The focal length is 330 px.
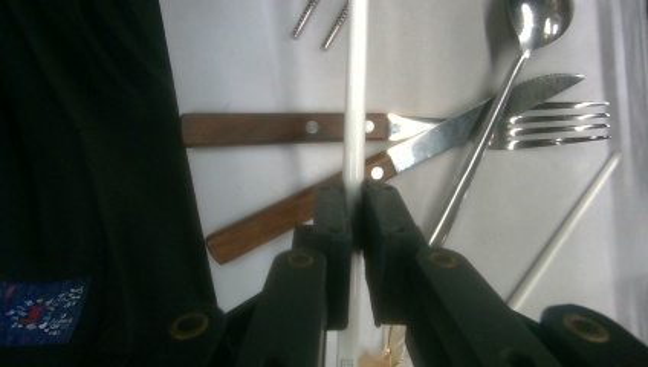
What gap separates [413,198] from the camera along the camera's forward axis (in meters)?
0.173

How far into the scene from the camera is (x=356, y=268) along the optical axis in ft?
0.303

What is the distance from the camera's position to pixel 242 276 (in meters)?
0.170

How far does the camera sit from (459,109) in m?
0.171

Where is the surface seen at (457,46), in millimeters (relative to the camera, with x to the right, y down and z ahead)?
(68, -69, 168)

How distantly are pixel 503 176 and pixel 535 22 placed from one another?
79 millimetres

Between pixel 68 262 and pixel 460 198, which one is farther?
pixel 68 262

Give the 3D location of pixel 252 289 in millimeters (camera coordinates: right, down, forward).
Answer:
(-36, 55, 171)

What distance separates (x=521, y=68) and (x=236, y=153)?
0.490 feet

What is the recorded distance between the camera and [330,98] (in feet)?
0.543

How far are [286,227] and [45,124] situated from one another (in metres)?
0.162

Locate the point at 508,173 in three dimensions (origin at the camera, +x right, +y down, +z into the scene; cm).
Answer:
(9.8, -0.5, 17.6)

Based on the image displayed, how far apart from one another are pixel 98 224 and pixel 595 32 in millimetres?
303

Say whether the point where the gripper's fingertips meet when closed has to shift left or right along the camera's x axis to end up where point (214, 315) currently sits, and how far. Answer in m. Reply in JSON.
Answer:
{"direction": "left", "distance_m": 0.027}

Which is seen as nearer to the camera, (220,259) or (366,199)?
(366,199)

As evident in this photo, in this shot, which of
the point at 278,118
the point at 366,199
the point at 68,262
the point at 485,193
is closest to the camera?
the point at 366,199

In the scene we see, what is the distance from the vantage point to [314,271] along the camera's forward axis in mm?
66

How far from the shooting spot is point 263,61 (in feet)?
0.530

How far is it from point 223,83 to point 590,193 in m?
0.202

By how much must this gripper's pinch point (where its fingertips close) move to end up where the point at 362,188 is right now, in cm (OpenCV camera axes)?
(0.2, -0.5, -2.1)

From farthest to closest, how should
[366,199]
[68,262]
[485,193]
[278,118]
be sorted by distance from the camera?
[68,262]
[485,193]
[278,118]
[366,199]

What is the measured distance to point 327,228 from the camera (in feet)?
0.253

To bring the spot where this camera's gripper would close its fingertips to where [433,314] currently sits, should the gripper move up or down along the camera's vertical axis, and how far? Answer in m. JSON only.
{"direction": "down", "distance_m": 0.017}

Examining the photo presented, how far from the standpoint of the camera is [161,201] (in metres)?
0.209

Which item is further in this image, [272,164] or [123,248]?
[123,248]

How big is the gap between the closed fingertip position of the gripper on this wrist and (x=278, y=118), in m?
0.062

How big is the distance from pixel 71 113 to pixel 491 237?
0.254 metres
